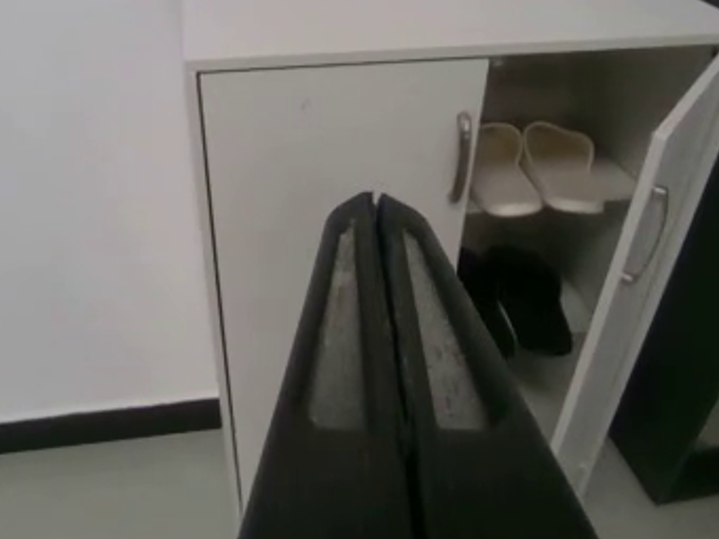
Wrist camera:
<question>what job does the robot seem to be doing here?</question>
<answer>It seems to be opening or closing a shoe cabinet, or handling the footwear in it.</answer>
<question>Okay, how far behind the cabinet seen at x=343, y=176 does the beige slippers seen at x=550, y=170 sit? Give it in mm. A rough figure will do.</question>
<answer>184</answer>
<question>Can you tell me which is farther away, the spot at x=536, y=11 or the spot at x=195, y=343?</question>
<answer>spot at x=195, y=343</answer>
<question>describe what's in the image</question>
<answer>A closed dark gripper points at a white cabinet whose right door is open, showing a pale pair of slippers above a dark pair of footwear.</answer>
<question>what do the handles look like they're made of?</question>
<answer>Silvery metal</answer>
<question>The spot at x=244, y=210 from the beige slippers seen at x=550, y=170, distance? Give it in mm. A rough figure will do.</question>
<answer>364</answer>
